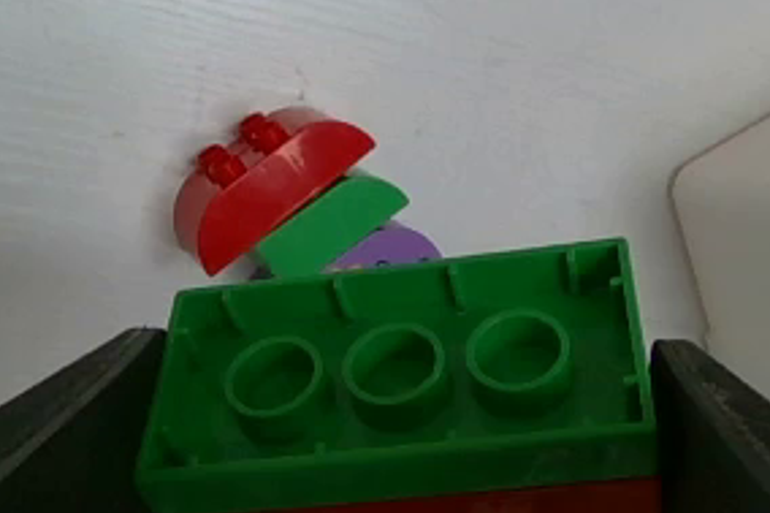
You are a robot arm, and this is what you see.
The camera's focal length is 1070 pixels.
Depth reading at the green brick seen at x=456, y=373 (metres)? Leave out the unit.
0.135
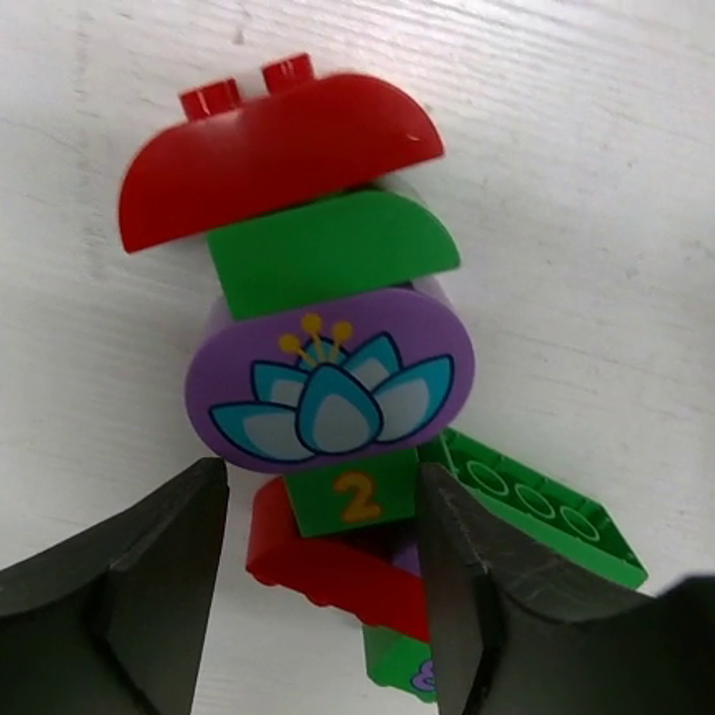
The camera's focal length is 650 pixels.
Depth reading at the green brick seen at x=347, y=243 (metres)? Leave out the unit.
0.126
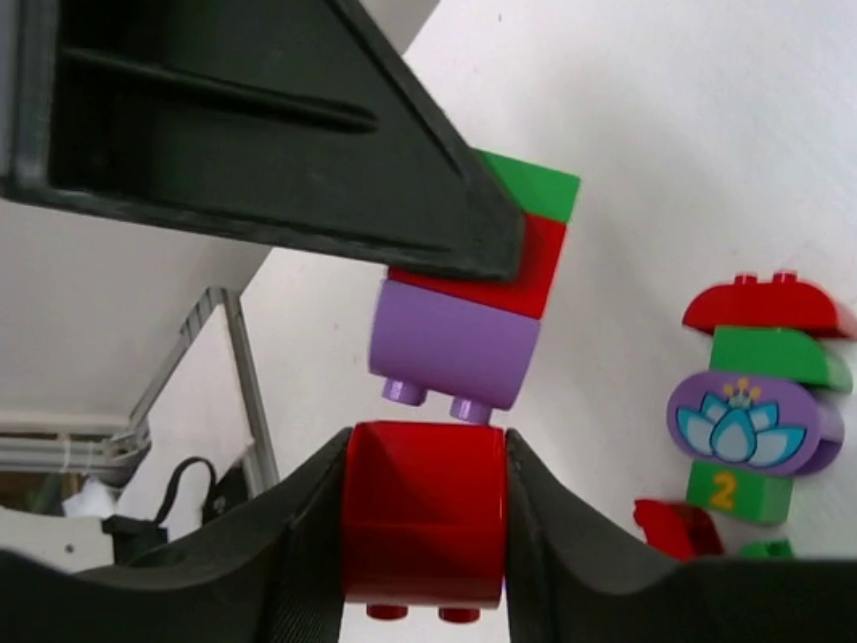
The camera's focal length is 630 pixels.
Depth reading at the green brick seen at x=748, y=495 (metres)? Leave out the unit.
0.252
